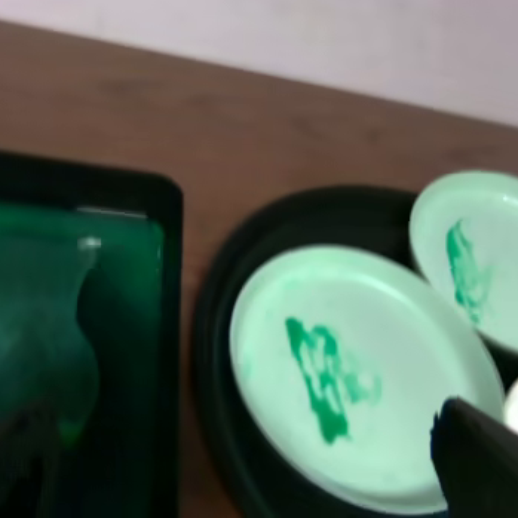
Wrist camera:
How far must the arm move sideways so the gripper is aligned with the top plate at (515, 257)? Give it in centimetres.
Estimate: 23.4 cm to the right.
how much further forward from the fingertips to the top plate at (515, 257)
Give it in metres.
0.305 m more.
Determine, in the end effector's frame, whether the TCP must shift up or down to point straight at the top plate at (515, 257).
Move down.
